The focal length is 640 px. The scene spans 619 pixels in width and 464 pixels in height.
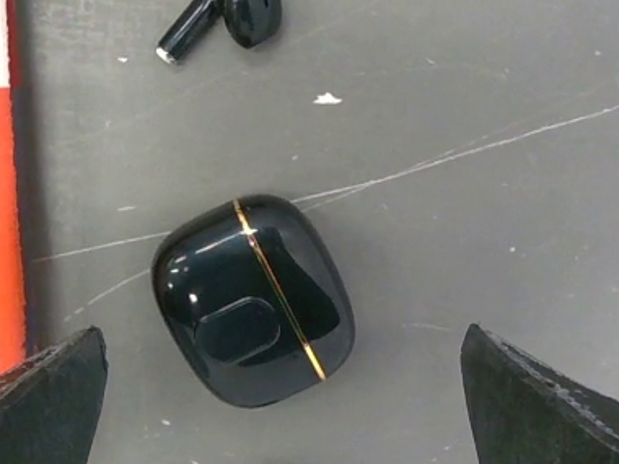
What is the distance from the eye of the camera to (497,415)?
0.124 meters

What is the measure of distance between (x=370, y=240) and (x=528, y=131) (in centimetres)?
5.3

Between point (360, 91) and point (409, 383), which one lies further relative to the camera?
point (409, 383)

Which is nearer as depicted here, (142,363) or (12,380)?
(12,380)

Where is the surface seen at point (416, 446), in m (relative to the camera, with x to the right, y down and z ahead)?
(0.033, 0.068, 0.198)

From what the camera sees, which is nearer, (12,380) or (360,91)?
(12,380)

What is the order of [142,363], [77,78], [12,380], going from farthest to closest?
[142,363] → [77,78] → [12,380]

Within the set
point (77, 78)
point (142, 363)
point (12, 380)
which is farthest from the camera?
point (142, 363)

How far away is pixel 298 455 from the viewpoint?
19.1 centimetres

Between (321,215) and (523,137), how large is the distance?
6.0 centimetres

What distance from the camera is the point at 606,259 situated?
0.192 metres

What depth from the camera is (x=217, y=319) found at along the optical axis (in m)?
0.154

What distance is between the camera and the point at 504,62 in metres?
0.172

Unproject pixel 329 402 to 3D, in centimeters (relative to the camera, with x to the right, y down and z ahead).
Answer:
(0.6, 5.1, 18.9)

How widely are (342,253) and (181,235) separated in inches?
1.84

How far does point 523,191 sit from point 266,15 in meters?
0.086

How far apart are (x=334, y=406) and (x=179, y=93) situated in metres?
0.100

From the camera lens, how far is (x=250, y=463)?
7.46 inches

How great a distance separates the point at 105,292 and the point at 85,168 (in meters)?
0.033

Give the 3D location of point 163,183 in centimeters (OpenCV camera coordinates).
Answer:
(-3.8, -1.3, 16.6)

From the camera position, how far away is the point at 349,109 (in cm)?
16.9

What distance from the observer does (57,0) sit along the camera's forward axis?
5.97 inches

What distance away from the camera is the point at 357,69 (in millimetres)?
167
